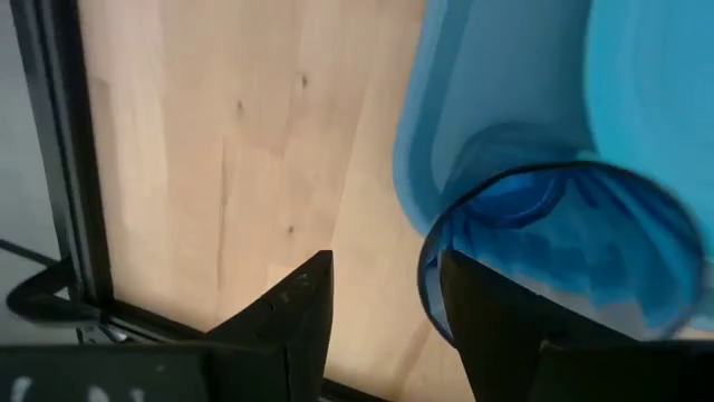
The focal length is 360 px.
| required TCP move to reach the tray at column 491, row 84 (cm; positive means right and down and forward) | 6.2, -5.0, 11.4 |
| jaw tips to the cup at column 563, row 240 forward along the gripper's axis (cm) | 10.2 |
| left/right shift for the cup at column 563, row 240 (cm; use signs: + is right) | 11.3 |
